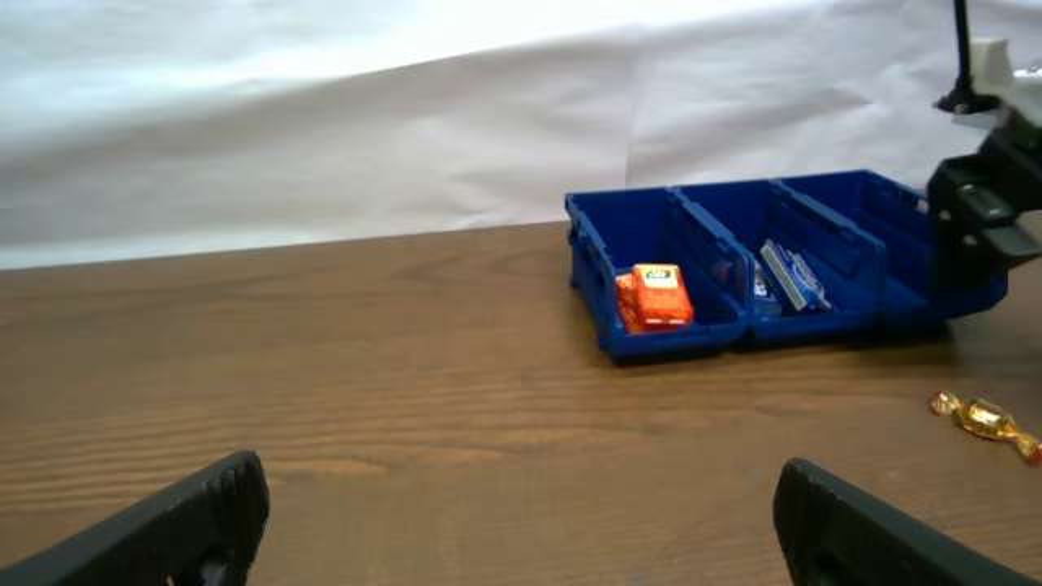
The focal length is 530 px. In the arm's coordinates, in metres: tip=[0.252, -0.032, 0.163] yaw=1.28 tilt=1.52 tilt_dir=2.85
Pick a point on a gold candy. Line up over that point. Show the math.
Gold candy: at (982, 417)
Spot straight below the gripper: below the image
Gap right in the image ≈ 0.273 m
Gap up in the image ≈ 0.193 m
Image right, in the arm's axes = (cos(yaw), sin(yaw)) = (cos(1.28), sin(1.28)) = (0.287, 0.958)
Image up, in the arm's axes = (-sin(yaw), cos(yaw)) = (-0.958, 0.287)
Move = gap right · image right + gap up · image up = 0.273 · (0.287, 0.958) + 0.193 · (-0.958, 0.287) = (-0.107, 0.317) m
Goal = tip + move = (0.252, -0.032) + (-0.107, 0.317) = (0.145, 0.285) m
Distance to move = √((-0.107)² + 0.317²) = 0.335 m
Lined up before moving (within 0.02 m)? 0.335 ≥ 0.02, so no
